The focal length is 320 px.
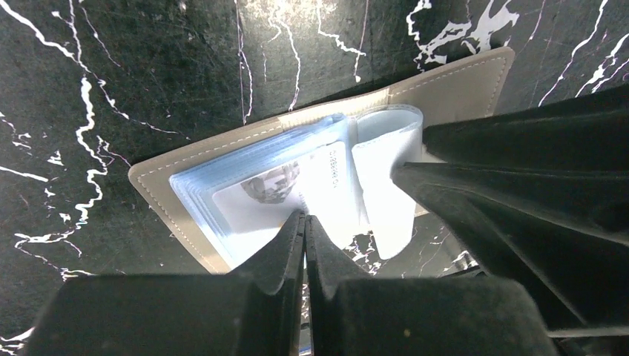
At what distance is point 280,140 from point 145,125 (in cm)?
4.7

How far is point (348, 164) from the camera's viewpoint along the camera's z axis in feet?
0.454

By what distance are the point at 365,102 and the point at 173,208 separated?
3.57 inches

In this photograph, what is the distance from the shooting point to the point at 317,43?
104mm

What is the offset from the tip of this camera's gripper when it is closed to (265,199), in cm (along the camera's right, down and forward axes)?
(-1.6, -1.0, -1.7)

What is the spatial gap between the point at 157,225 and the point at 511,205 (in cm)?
13.6

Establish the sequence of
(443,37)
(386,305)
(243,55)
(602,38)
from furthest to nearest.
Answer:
1. (602,38)
2. (443,37)
3. (243,55)
4. (386,305)

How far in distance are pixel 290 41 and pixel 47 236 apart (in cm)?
11.9

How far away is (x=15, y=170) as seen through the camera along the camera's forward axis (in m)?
0.101

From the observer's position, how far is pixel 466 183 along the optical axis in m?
0.108

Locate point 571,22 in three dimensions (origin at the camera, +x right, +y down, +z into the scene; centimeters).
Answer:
(11.3, -6.8, 13.6)

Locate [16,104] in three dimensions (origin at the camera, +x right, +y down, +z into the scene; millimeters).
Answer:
(-81, -21, 87)

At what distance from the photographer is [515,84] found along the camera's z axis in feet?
0.503

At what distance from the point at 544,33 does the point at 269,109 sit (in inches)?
4.80

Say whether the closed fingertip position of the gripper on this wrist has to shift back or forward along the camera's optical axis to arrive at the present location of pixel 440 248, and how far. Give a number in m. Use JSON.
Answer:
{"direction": "forward", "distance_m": 0.135}

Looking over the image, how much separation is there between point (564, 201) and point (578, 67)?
0.123 meters

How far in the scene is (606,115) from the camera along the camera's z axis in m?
0.092

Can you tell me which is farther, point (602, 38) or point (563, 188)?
point (602, 38)

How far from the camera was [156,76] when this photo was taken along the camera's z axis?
0.095 metres

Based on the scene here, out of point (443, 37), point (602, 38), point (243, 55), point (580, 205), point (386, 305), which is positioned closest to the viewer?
point (386, 305)

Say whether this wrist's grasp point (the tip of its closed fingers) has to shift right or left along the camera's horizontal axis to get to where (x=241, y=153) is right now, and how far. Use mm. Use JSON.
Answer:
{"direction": "left", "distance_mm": 23}

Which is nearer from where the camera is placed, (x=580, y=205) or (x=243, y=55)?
(x=580, y=205)

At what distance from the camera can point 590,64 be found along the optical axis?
162 mm

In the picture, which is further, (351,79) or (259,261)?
(351,79)

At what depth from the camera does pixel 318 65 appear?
111mm

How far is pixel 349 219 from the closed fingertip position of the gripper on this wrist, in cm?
2.9

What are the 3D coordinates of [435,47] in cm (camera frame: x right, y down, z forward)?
(4.8, -5.1, 12.1)
